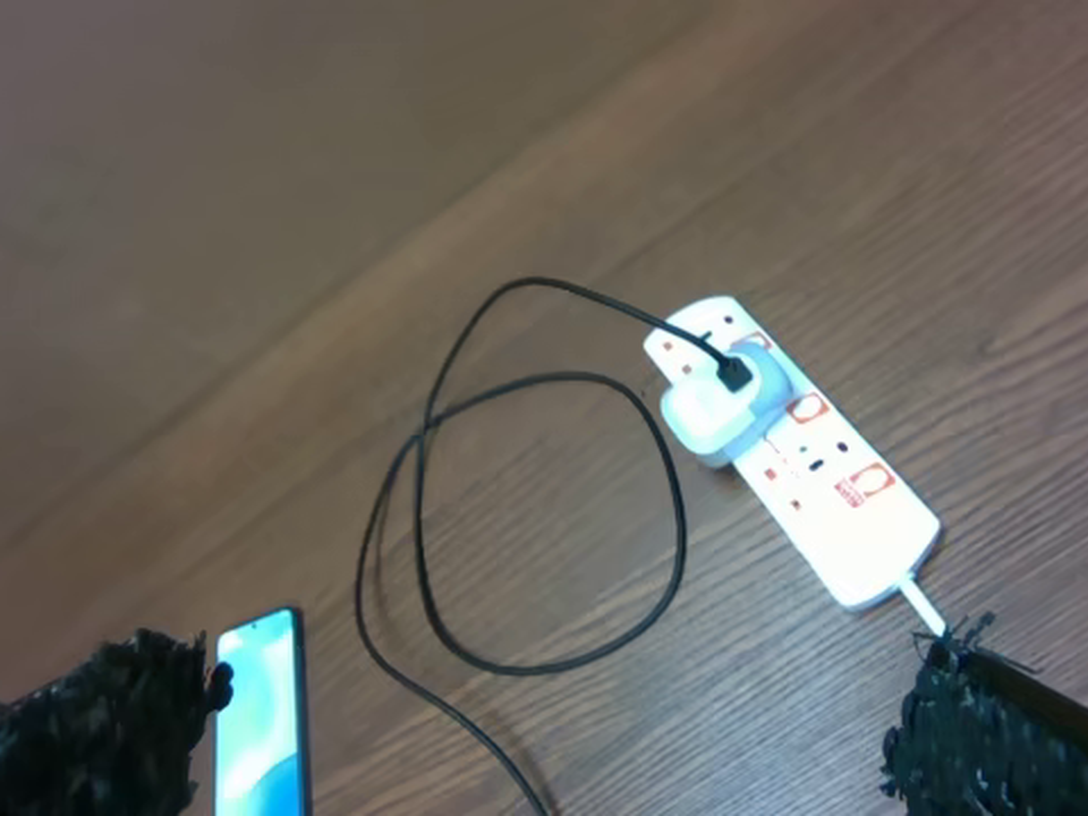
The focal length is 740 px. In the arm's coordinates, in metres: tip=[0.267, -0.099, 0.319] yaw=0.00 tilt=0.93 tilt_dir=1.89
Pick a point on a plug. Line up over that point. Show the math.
Plug: at (721, 409)
Spot straight below the gripper: (818, 729)
Gap right in the image ≈ -0.024 m
Gap up in the image ≈ 0.159 m
Image right, in the arm's axes = (cos(yaw), sin(yaw)) = (cos(0.00), sin(0.00)) = (1.000, 0.000)
Image up, in the arm's axes = (-sin(yaw), cos(yaw)) = (0.000, 1.000)
Move = gap right × image right + gap up × image up = -0.024 × (1.000, 0.000) + 0.159 × (0.000, 1.000) = (-0.024, 0.159) m
New position = tip + move = (0.267, -0.099) + (-0.024, 0.159) = (0.243, 0.060) m
Distance to move = √((-0.024)² + 0.159²) = 0.161 m
Lined up before moving (within 0.02 m)? 0.161 ≥ 0.02, so no
